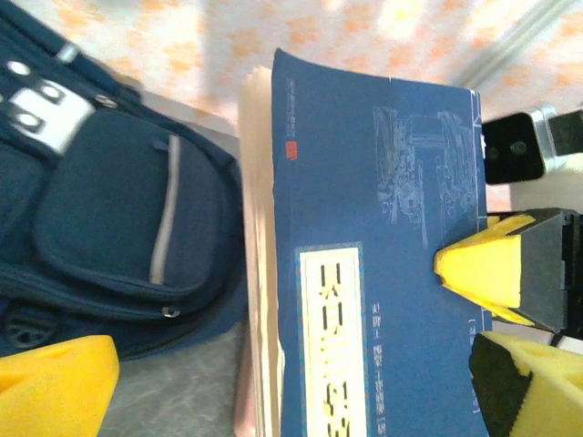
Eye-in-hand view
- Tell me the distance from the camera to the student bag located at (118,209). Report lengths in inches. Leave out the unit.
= 13.3
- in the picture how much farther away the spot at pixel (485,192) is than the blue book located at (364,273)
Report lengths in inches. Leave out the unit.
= 1.3
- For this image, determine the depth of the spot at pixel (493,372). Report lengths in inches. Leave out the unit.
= 3.3
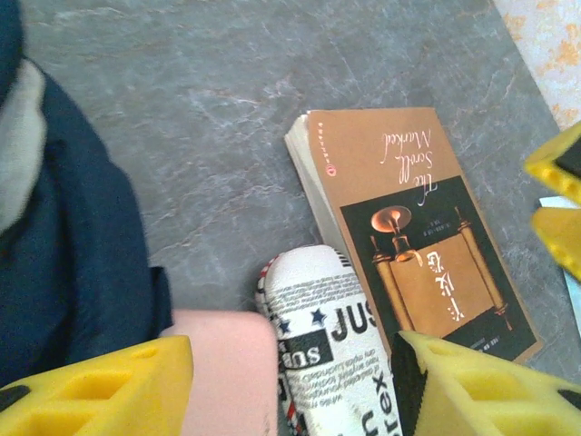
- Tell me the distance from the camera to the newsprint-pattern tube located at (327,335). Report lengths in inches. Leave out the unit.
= 7.2
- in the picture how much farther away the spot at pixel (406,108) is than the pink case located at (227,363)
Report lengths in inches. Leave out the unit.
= 4.8
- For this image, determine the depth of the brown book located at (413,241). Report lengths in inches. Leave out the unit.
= 9.7
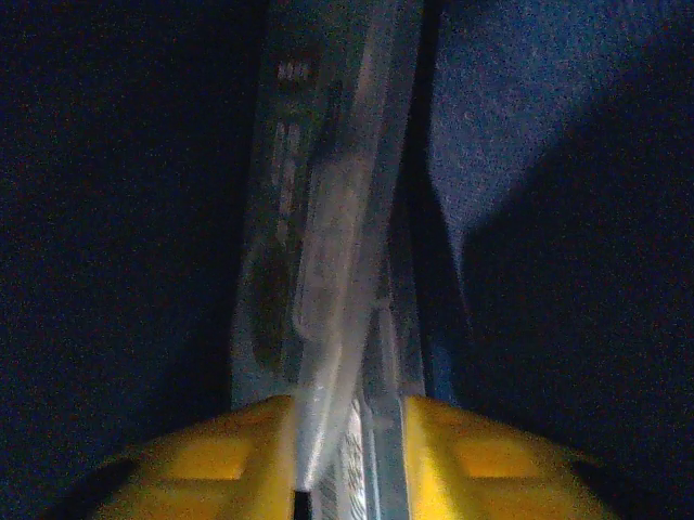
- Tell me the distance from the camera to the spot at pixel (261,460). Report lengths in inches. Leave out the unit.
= 2.5
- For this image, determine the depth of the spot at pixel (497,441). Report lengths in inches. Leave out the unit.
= 2.8
